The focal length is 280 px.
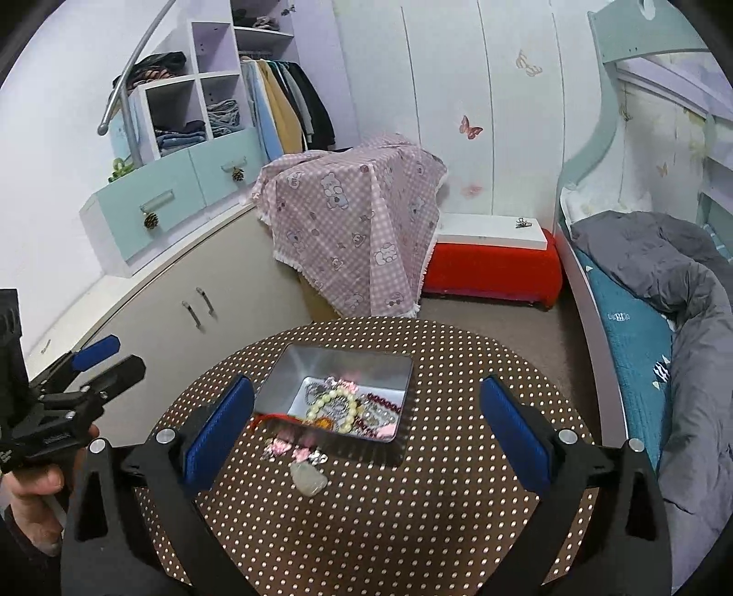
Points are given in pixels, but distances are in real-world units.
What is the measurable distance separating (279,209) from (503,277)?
1.058 m

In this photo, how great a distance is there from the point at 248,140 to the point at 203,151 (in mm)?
234

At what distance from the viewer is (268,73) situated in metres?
0.897

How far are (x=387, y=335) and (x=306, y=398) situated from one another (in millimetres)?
139

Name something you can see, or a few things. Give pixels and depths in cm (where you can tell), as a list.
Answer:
- pale pendant [309,478]: 23.0 cm
- tin [339,402]: 30.6 cm
- red cord [288,418]

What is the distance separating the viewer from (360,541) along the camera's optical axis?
0.589 ft

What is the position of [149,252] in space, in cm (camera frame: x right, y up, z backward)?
(-67.2, 14.3, -68.8)

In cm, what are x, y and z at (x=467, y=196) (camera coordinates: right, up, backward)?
(56.4, 56.3, -142.8)

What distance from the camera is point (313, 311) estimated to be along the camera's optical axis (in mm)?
1347

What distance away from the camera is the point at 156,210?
26.65 inches

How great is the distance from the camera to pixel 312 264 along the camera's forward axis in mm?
1119

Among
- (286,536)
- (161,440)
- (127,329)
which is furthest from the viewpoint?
(127,329)

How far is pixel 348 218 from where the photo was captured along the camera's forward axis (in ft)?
3.065

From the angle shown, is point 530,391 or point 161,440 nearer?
point 161,440

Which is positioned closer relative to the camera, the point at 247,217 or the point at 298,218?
the point at 247,217

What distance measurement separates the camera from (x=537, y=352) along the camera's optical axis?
1.097 meters

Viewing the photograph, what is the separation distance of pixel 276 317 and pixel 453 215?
1.068 meters

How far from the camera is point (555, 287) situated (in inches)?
46.46
